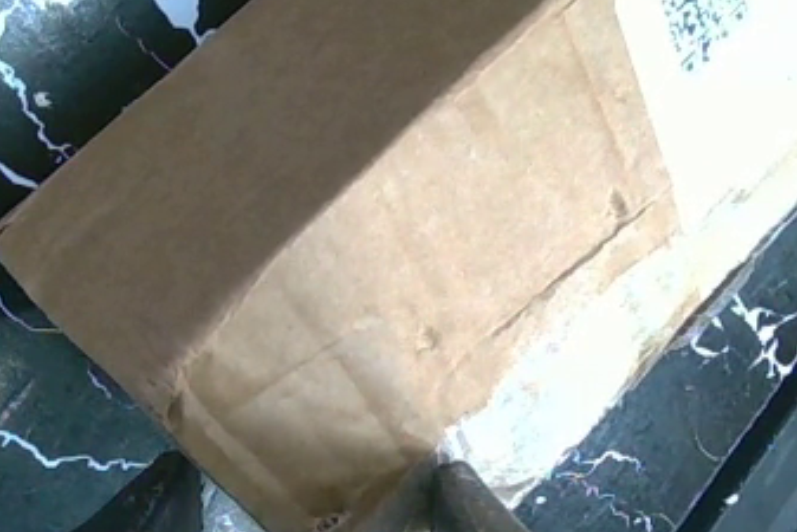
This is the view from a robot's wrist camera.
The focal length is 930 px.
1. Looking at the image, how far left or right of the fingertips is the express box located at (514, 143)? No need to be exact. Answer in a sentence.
I need to move sideways to line up with the express box located at (514, 143), and the move is 1 inch right.
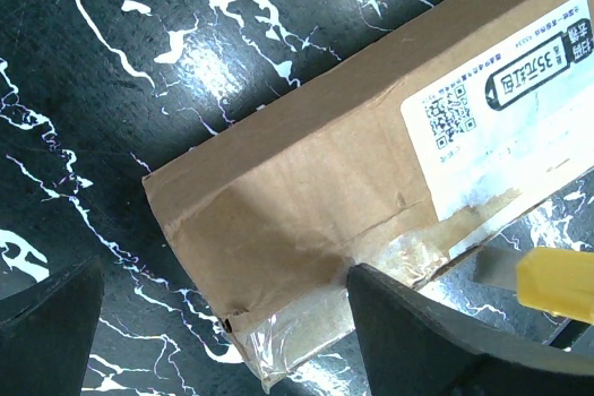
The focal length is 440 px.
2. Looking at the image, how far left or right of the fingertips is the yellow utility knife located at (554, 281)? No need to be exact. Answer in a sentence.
I need to move sideways to line up with the yellow utility knife located at (554, 281), and the move is 4 inches right.
